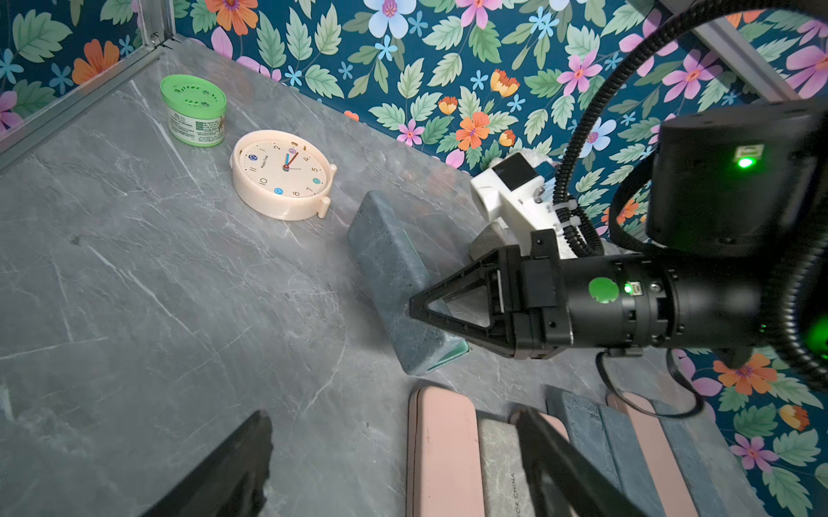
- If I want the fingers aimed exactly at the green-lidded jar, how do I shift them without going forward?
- 0.253 m left and 0.094 m up
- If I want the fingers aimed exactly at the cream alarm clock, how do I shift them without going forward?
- 0.156 m left and 0.011 m up
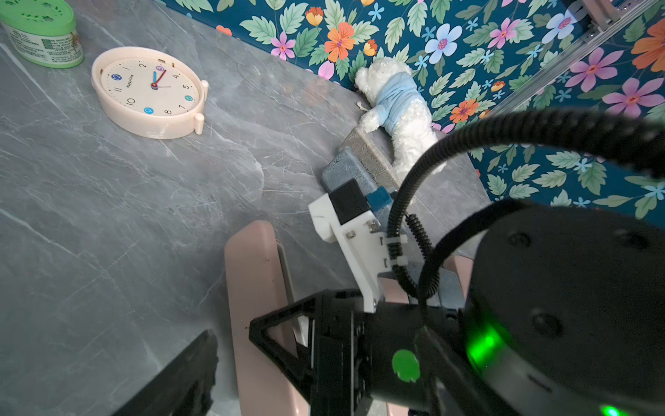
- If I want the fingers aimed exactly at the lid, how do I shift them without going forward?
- 0.321 m left and 0.152 m up
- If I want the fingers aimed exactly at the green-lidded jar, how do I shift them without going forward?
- 0.323 m left and 0.122 m up
